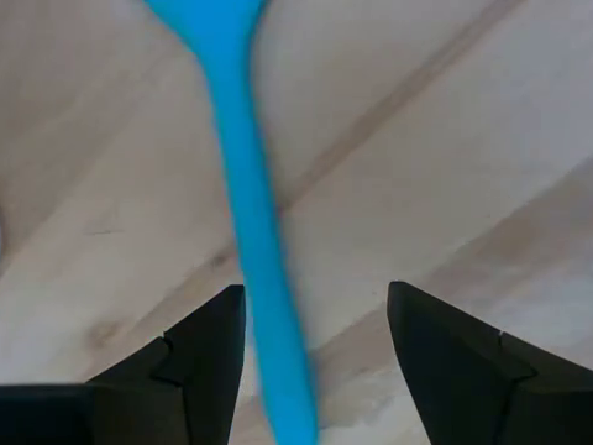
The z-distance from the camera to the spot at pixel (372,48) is 0.091 m.
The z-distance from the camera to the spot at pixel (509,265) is 0.103 m.
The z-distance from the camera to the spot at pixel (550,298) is 0.104 m.
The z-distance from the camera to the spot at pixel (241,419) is 0.130 m.
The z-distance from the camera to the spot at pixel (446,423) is 0.078 m.
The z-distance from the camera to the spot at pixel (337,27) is 0.091 m.
